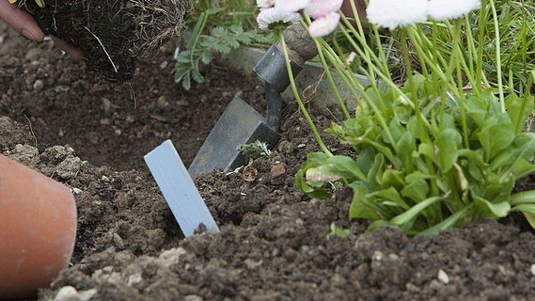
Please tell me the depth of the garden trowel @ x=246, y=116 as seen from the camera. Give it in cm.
84.9
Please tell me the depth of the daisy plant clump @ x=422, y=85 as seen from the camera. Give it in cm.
73.8
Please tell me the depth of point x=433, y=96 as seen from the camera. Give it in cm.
72.6
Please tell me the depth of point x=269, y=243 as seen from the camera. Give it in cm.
72.7
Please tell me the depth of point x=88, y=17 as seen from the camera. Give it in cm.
85.2
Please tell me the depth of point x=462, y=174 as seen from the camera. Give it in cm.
69.2
